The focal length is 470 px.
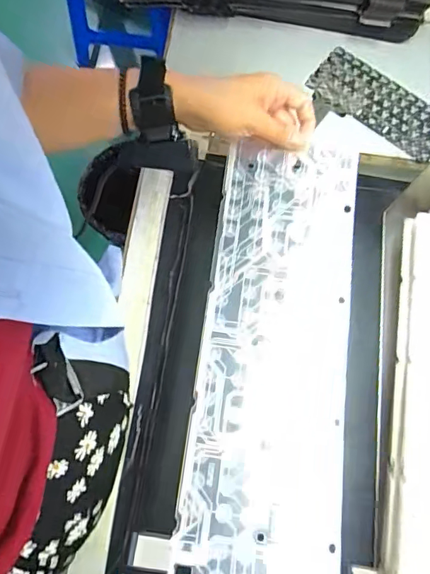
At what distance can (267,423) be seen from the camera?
383mm

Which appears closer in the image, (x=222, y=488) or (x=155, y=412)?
(x=222, y=488)

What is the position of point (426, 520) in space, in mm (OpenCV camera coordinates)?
(188, 207, 426)

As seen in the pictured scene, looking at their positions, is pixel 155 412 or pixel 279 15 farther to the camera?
pixel 279 15

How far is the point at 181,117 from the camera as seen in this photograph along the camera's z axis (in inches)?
16.27

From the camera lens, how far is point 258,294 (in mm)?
416

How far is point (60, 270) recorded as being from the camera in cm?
21.9

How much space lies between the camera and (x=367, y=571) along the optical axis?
43.9cm

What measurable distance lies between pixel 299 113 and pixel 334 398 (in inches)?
10.21

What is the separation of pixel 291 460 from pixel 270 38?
556 mm

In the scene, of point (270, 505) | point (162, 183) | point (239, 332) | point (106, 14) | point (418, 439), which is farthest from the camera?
point (106, 14)

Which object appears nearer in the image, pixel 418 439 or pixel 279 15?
pixel 418 439

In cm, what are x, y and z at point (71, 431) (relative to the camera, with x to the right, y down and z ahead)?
(-10.3, 10.3, 34.1)

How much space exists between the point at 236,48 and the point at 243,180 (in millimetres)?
342

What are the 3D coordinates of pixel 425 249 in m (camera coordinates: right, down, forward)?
(0.216, -0.039, 0.481)

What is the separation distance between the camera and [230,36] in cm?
65.2

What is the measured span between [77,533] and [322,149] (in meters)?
0.471

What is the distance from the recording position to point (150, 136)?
16.71 inches

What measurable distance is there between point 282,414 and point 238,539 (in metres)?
0.096

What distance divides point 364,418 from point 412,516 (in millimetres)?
132

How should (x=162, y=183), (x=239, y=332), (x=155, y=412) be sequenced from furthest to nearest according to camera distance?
(x=162, y=183), (x=155, y=412), (x=239, y=332)

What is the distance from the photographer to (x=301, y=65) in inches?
27.09

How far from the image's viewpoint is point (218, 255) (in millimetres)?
425
